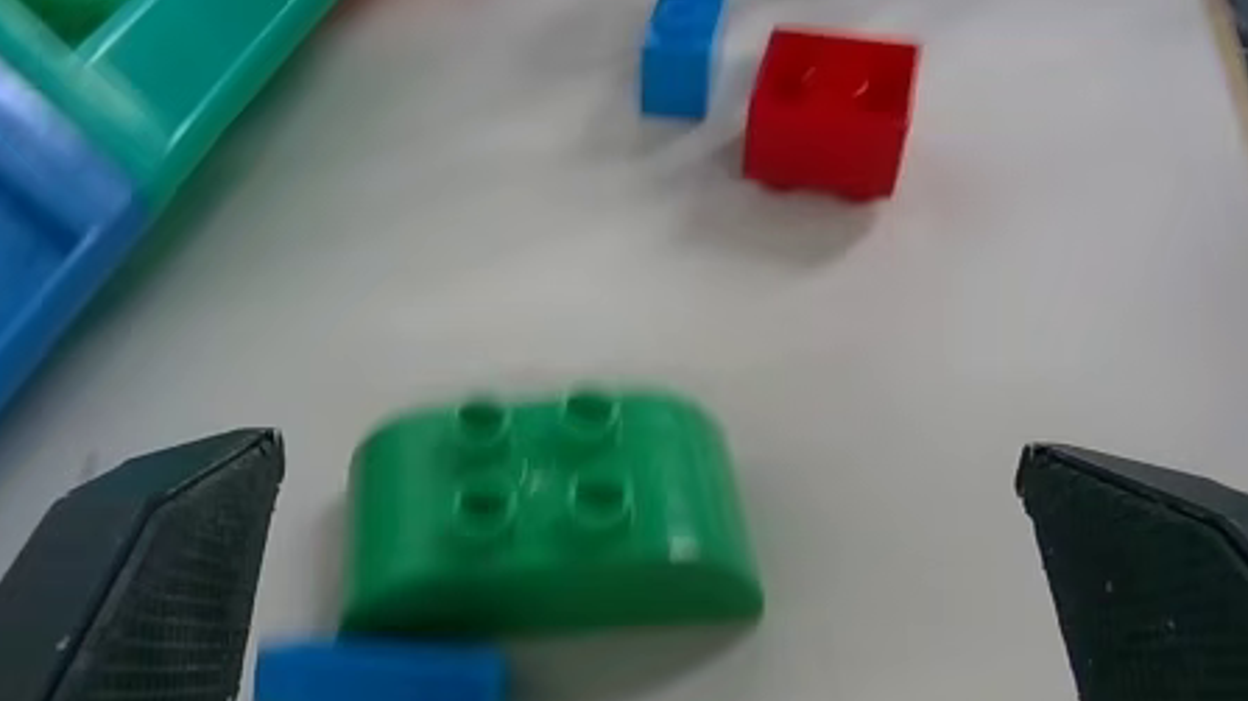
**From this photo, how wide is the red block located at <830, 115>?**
1.2 inches

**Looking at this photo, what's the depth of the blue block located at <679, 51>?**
9.5 inches

